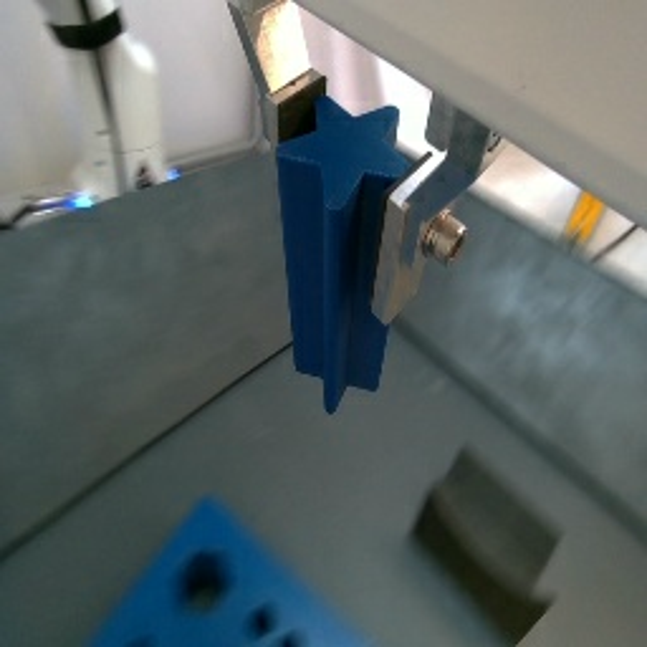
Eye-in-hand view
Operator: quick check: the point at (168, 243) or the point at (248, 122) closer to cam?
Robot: The point at (168, 243).
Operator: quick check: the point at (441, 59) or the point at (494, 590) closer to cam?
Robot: The point at (441, 59).
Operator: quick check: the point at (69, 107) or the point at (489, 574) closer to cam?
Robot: The point at (489, 574).
